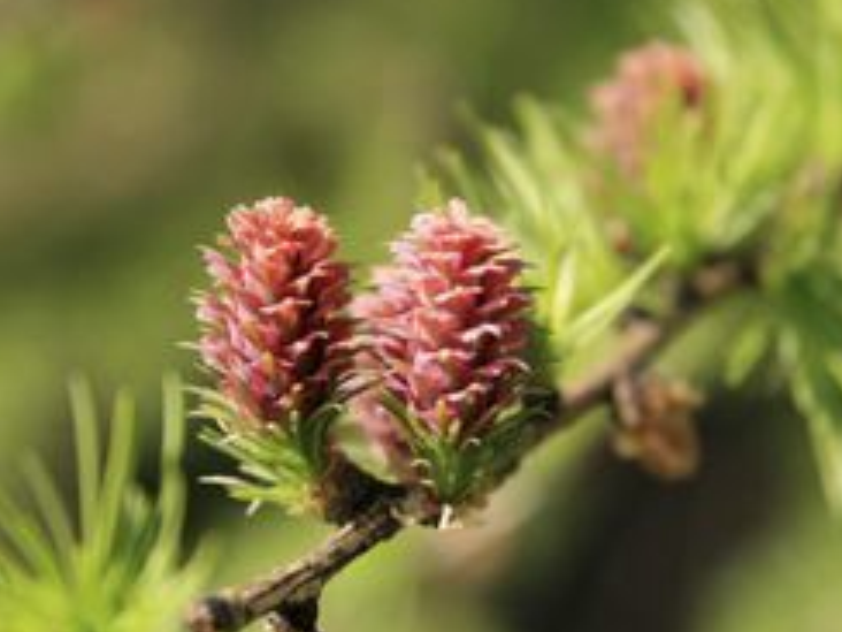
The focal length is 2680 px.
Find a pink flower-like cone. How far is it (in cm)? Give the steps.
Position in the image: (443, 343)
Edge pixels: (429, 481), (464, 205)
Size in pixels = sqrt((464 - 429)**2 + (481 - 205)**2) = 278 px
Actual size ~ 2.5 cm
Distance = focal length * actual size / size in pixels = 2680 * 2.5 / 278 = 24.1 cm
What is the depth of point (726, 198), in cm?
29.1
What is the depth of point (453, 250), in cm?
24.0
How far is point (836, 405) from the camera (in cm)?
30.4
